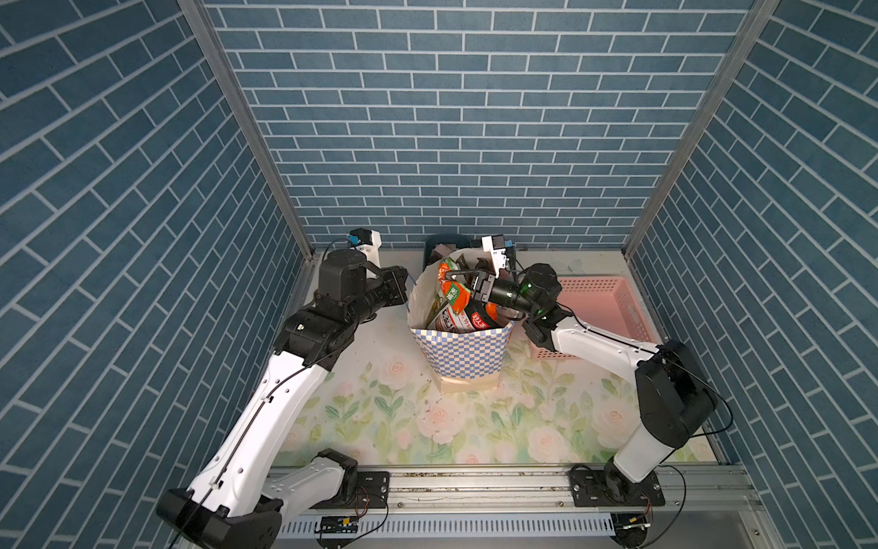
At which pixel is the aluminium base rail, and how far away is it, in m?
(424, 492), 0.761 m
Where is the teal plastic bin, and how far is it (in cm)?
(446, 238), 120.9 cm
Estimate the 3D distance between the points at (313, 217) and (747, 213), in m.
1.228
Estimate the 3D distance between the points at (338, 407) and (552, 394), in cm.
56.2
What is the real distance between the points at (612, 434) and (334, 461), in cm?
65.4
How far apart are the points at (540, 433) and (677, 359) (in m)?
0.455
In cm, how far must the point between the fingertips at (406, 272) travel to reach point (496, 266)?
18.8
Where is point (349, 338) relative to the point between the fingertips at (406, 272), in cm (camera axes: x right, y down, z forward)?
-5.5, 10.1, -19.9
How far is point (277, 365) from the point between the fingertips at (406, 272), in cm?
31.3
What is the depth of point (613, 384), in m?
0.920
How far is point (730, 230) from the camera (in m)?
0.817
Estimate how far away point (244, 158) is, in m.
0.907
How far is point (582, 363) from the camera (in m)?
0.953
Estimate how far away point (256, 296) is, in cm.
94.9
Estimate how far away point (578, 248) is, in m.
1.285
